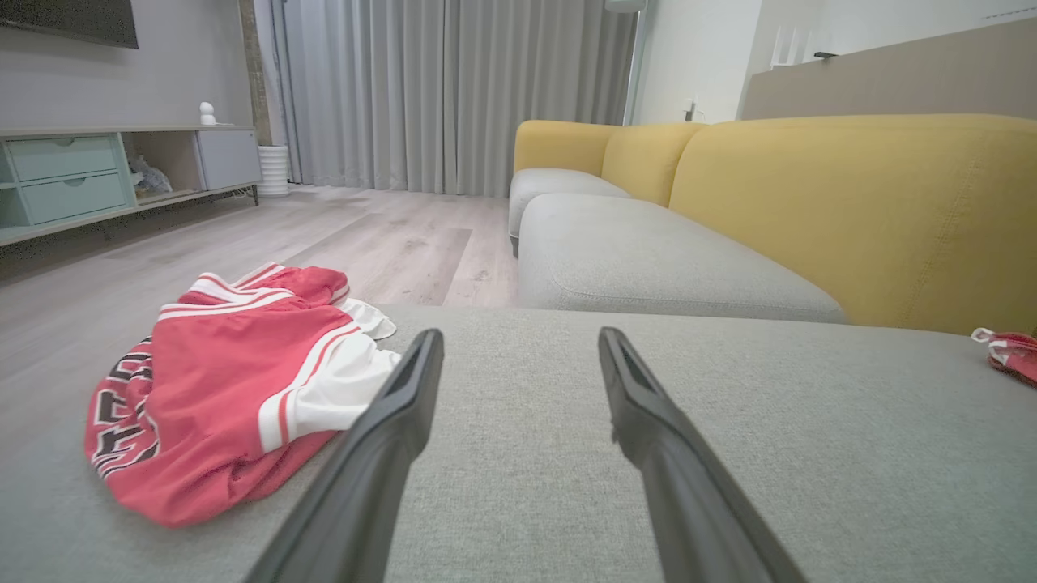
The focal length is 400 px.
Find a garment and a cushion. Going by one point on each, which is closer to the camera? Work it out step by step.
Garment: pixel (253, 375), depth: about 26.4 cm
Cushion: pixel (617, 256), depth: about 76.6 cm
Depths: 26.4 < 76.6
Answer: garment
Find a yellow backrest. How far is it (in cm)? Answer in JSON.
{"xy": [884, 201], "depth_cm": 68.6}
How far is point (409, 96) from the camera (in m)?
3.287
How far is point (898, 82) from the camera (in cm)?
97.6
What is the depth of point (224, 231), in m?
1.997
